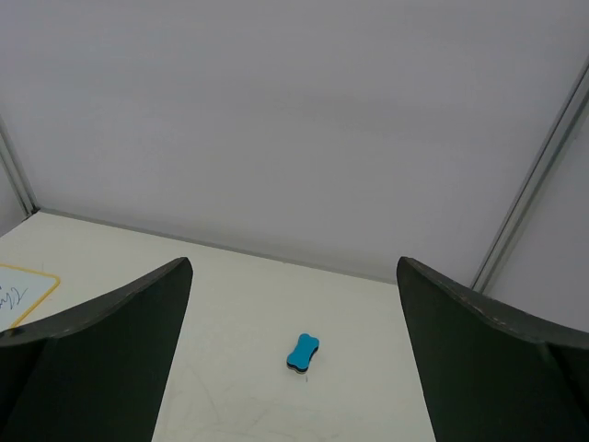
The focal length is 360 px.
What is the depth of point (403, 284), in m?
0.14
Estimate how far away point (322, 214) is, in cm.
78.3
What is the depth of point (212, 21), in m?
0.62
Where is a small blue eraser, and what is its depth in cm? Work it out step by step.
Pixel: (307, 345)
Edges: (294, 369), (311, 336)
Span in pixels = sqrt((311 - 294)**2 + (369 - 336)**2) = 37 px
Real span ~ 7.0 cm
Distance from the camera = focal length * real span / span in pixels = 360 * 7.0 / 37 = 68.1 cm
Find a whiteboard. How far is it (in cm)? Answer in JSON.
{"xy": [25, 287], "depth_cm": 74.6}
